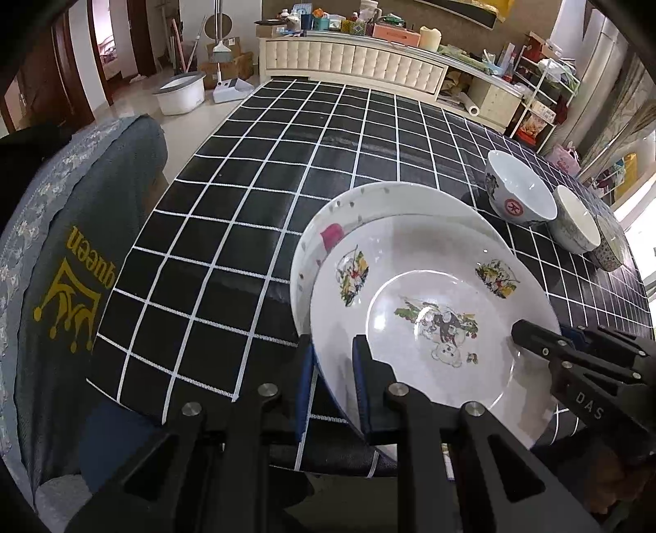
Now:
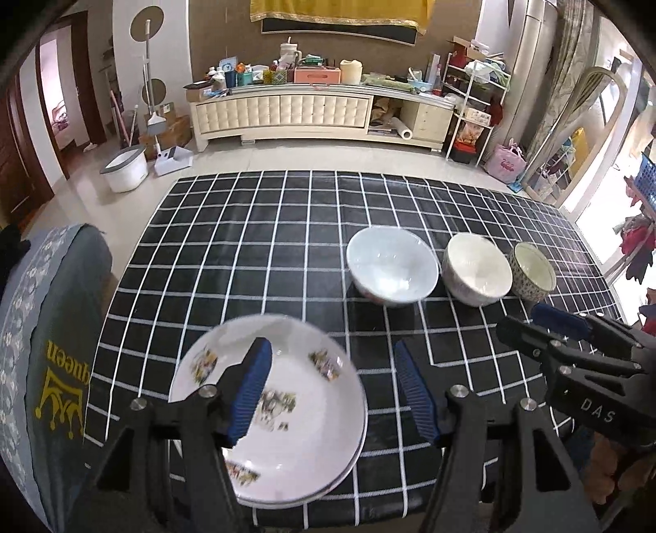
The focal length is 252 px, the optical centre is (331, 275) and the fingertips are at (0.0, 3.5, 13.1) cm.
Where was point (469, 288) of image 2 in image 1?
[577, 230]
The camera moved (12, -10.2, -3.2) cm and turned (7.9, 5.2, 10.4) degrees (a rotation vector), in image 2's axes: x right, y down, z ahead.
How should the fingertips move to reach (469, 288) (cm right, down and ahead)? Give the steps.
Match in image 1: (577, 230)
Lens distortion: too large to triangulate
Depth by eye ≈ 27.1 cm
Right of the camera ≈ 16.6 cm
Down from the camera ≈ 1.6 cm
Offset = (right, down, depth) - fingertips = (16.6, 1.6, 27.1) - (0.0, 3.5, 13.1) = (16.6, -1.9, 14.0) cm
Would closing now pinch that exact spot? no
